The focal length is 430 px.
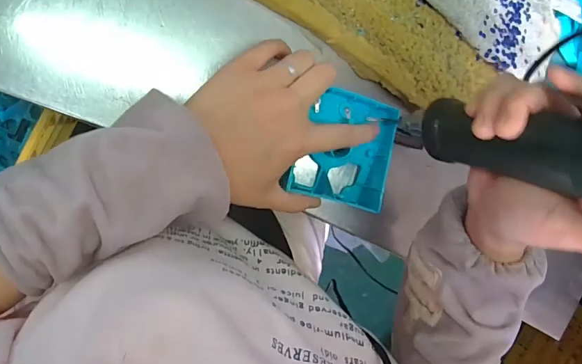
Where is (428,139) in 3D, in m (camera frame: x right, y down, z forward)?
(0.090, -0.029, 0.271)

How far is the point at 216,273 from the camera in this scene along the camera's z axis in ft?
0.861

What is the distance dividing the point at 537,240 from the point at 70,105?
1.077 feet

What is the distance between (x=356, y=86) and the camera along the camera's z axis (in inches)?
14.09

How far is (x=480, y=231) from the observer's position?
0.254 meters

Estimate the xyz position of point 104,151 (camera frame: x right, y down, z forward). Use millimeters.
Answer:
(-113, -21, 244)

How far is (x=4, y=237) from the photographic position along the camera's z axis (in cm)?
21.4

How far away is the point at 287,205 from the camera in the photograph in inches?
13.00

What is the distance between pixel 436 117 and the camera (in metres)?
0.264

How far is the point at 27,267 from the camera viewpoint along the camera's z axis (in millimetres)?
222

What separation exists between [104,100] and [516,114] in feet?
0.925

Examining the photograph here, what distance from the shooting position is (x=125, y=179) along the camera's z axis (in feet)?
0.808

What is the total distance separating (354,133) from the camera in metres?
0.315

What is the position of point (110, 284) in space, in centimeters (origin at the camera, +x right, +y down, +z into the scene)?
(-10.4, 5.8, 22.6)
